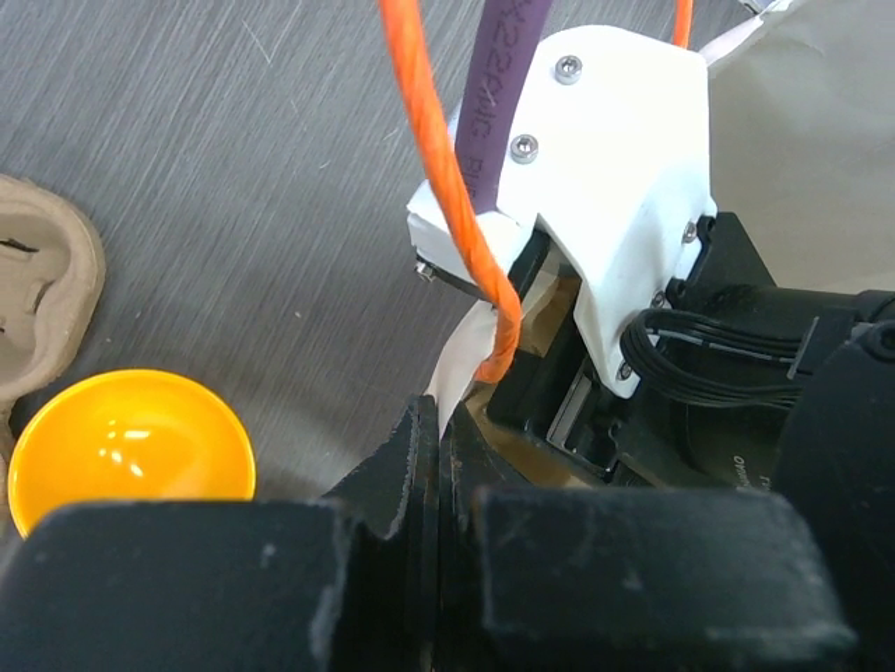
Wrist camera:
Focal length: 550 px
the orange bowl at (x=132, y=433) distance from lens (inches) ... 11.7
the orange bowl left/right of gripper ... left
